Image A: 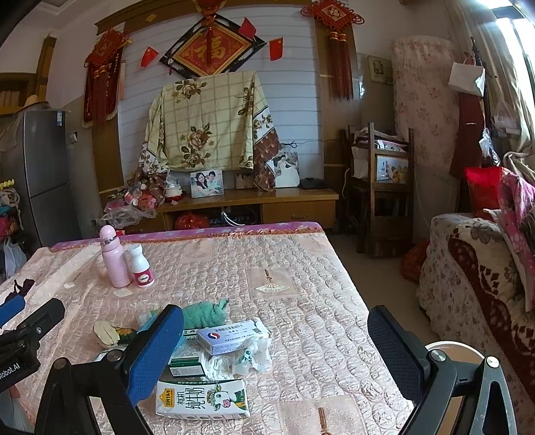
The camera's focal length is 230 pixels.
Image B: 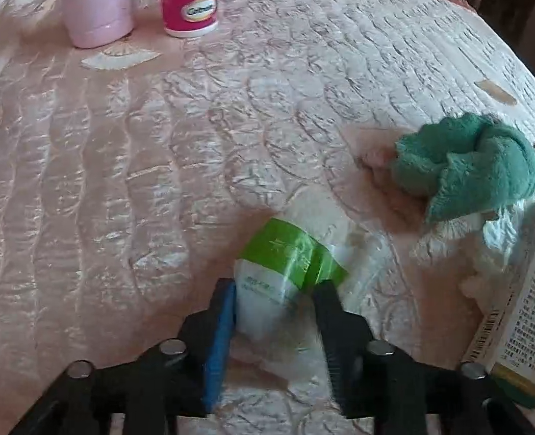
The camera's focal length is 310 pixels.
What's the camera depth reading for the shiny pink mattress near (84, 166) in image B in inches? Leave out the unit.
6.3

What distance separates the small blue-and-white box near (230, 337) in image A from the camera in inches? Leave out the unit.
11.4

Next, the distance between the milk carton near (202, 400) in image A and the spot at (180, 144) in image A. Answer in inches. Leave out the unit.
67.4

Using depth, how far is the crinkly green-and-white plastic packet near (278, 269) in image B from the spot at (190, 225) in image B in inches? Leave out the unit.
2.2

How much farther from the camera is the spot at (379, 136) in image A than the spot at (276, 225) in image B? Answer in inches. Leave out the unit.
48.1

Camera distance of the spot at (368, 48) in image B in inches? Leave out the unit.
10.0

